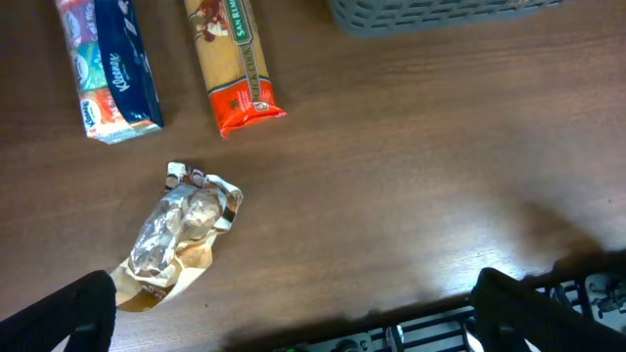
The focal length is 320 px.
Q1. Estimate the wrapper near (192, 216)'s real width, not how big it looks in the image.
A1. It measures about 0.088 m.

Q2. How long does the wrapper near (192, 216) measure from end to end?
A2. That's around 0.182 m.

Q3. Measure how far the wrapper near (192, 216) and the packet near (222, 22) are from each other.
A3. The distance is about 0.247 m.

